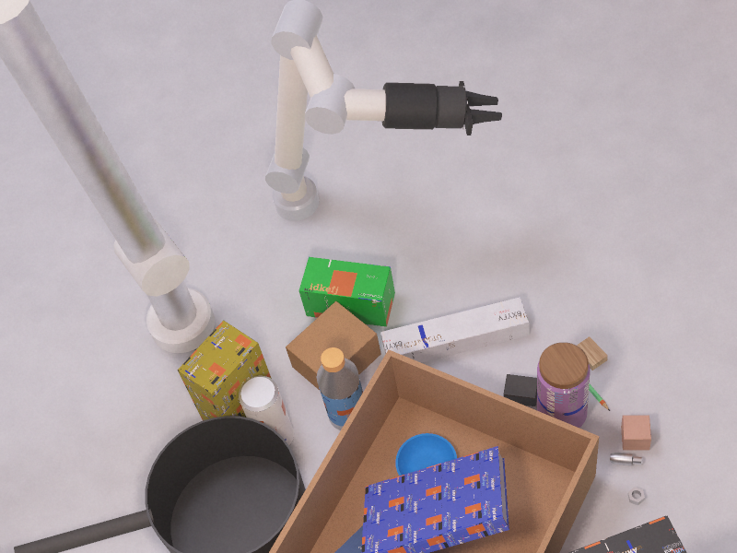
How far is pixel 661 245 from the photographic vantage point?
72.53 inches

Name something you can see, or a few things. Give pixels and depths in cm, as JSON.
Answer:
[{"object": "pot", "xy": [207, 493], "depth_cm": 170.2}, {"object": "block", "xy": [593, 353], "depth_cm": 174.1}]

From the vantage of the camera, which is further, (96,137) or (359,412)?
(359,412)

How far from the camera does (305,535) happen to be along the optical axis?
1.598 m

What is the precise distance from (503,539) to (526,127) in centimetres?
69.6

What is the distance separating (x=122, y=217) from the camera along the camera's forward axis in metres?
1.574

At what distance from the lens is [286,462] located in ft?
5.512

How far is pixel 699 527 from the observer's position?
1601 mm

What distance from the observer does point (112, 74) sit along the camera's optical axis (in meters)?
2.164

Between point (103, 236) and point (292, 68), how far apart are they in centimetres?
49.8

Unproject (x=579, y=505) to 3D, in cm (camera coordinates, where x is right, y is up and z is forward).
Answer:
(27.5, -29.8, 162.0)

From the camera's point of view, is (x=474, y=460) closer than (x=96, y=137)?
No

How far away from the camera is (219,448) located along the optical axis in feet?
5.577

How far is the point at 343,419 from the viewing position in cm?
170.4

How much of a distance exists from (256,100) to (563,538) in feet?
3.014

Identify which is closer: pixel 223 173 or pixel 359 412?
pixel 359 412

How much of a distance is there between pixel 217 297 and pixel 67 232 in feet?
0.950

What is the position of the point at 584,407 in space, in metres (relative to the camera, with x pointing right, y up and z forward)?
(0.287, -0.175, 1.654)
